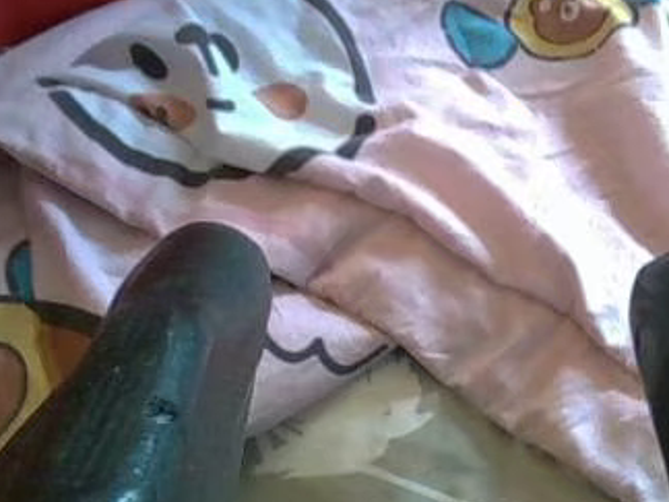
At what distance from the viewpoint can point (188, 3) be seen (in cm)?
42.2

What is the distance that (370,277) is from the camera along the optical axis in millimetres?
356

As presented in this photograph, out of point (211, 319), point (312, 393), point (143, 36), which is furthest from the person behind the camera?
point (143, 36)

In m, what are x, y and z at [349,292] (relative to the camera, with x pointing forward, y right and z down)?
(0.355, 0.007, 0.018)

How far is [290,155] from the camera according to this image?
374 millimetres

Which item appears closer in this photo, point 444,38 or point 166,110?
point 166,110

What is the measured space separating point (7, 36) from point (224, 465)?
436mm

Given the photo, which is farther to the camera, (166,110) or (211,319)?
(166,110)

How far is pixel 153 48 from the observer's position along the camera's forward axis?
1.317 ft

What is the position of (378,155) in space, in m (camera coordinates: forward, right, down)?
(0.384, 0.021, -0.044)

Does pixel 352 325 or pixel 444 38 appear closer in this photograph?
pixel 352 325

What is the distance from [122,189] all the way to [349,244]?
101mm

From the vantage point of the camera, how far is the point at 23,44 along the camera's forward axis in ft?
1.501

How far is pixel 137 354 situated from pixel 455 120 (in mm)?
354

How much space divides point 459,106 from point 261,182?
114 millimetres

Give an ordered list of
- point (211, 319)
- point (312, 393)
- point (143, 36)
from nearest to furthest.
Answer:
point (211, 319) → point (312, 393) → point (143, 36)

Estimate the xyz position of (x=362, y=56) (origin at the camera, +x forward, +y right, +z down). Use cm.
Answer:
(43.0, 1.5, -10.1)

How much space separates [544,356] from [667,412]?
0.827ft

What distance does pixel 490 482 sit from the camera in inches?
12.99

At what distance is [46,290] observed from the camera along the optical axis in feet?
1.141

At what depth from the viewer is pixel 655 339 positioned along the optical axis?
0.095m

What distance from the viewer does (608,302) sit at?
0.338m

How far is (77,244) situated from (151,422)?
30.4cm
